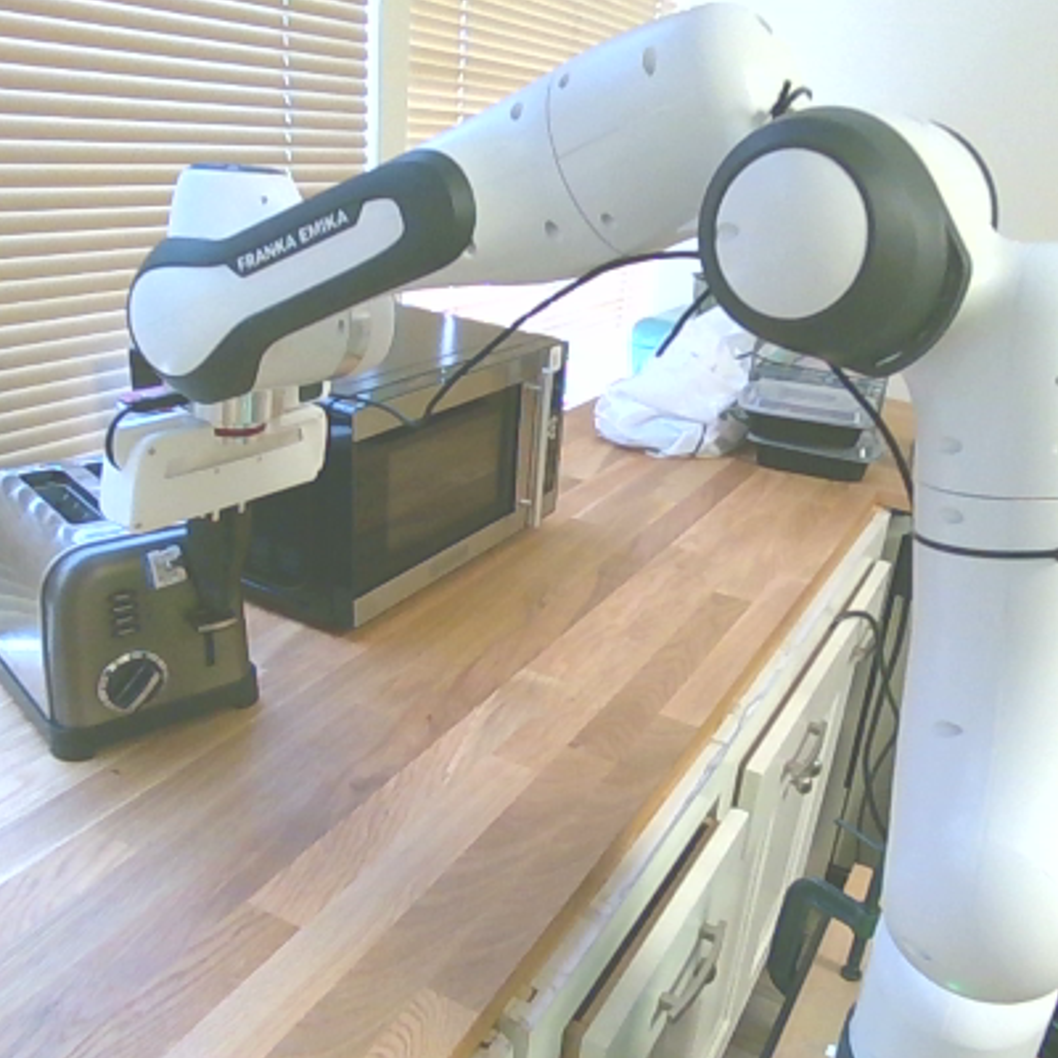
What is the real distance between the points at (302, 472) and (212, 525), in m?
0.094
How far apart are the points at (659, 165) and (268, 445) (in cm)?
45.5
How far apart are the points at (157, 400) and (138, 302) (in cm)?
13.1
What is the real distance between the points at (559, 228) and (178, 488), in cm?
38.3
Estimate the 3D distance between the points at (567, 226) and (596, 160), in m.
0.040
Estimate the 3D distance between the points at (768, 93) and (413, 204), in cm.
18.8
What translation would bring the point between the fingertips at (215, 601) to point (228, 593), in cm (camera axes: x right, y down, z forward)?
1.3, -0.7, -0.6
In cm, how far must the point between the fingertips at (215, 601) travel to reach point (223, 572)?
3.5
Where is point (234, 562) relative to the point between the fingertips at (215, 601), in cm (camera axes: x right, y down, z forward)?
2.1, -3.3, -1.5
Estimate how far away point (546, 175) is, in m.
0.542
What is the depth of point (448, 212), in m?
0.547
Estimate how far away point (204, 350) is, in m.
0.623
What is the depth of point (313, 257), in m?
0.579
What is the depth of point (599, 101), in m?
0.519
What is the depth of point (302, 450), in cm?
88.2
